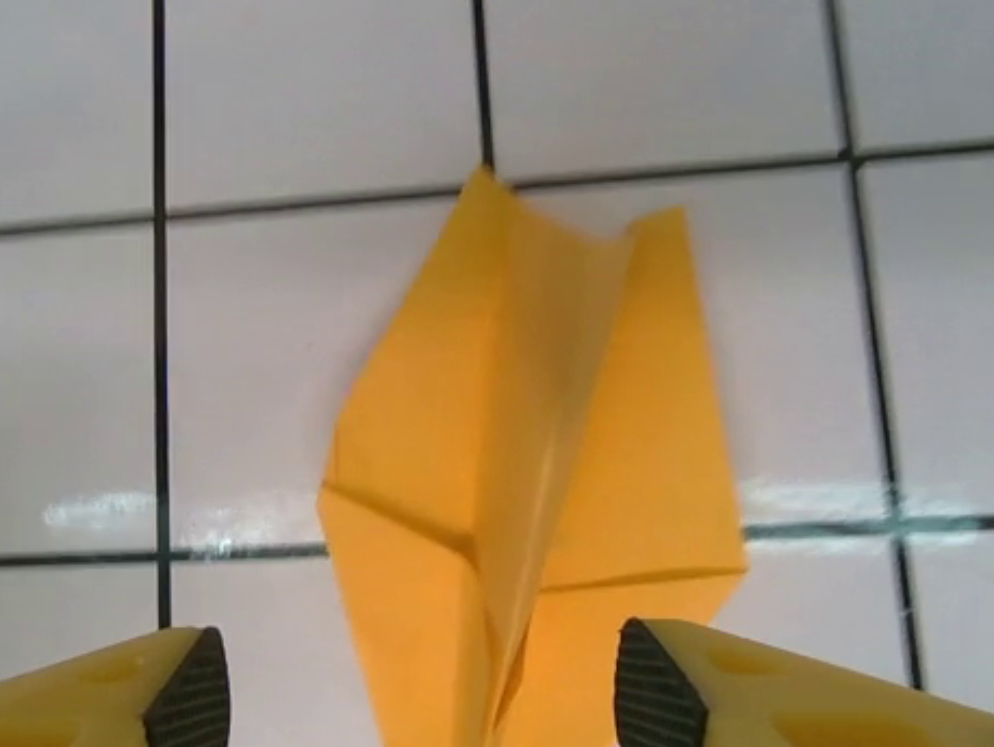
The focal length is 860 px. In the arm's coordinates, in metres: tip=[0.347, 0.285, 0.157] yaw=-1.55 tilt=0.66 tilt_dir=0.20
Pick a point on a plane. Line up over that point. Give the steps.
Plane: at (543, 476)
Spot straight below the gripper: (488, 574)
Error right in the image ≈ 0.016 m
Error up in the image ≈ 0.025 m
Image right, in the arm's axes = (cos(yaw), sin(yaw)) = (cos(-1.55), sin(-1.55)) = (0.021, -1.000)
Image up, in the arm's axes = (-sin(yaw), cos(yaw)) = (1.000, 0.021)
Move = error right * image right + error up * image up = 0.016 * (0.021, -1.000) + 0.025 * (1.000, 0.021) = (0.025, -0.015) m
Target = tip + move = (0.347, 0.285) + (0.025, -0.015) = (0.372, 0.270) m
Distance to move = sqrt(0.025^2 + (-0.015)^2) = 0.029 m
Already lined up (within 0.02 m)? 0.029 >= 0.02, so no
